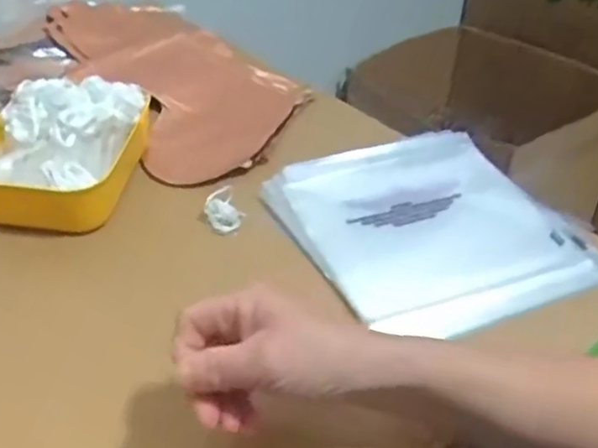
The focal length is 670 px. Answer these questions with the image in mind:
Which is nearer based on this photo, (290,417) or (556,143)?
(290,417)

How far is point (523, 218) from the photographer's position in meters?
0.60

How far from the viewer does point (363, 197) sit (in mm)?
621

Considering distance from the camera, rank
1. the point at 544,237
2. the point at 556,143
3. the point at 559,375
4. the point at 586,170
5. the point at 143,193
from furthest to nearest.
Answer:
the point at 586,170
the point at 556,143
the point at 143,193
the point at 544,237
the point at 559,375

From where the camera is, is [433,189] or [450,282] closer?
[450,282]

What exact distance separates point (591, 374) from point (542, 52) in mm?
1254

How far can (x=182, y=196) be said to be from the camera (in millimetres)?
653

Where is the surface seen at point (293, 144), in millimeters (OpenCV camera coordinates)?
(-6, -85, 719)

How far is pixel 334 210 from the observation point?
602 millimetres

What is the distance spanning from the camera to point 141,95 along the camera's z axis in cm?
66.3

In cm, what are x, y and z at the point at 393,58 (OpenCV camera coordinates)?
(21.8, -38.3, 155.9)

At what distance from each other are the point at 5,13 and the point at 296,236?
56.2cm

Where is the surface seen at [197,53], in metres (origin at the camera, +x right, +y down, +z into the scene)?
(-0.127, -0.214, 0.831)

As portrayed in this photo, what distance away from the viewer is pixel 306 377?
371 millimetres

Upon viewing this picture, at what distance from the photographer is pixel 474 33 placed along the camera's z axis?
65.14 inches

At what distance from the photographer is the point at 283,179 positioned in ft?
2.09

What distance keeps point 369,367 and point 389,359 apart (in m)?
0.01

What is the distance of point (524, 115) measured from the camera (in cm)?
179.7

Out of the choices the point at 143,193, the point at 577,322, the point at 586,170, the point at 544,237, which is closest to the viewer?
the point at 577,322

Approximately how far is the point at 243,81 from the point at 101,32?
0.22 meters

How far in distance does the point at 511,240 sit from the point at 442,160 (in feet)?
0.37

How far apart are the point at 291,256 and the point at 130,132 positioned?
0.674 ft

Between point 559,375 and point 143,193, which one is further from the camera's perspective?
point 143,193
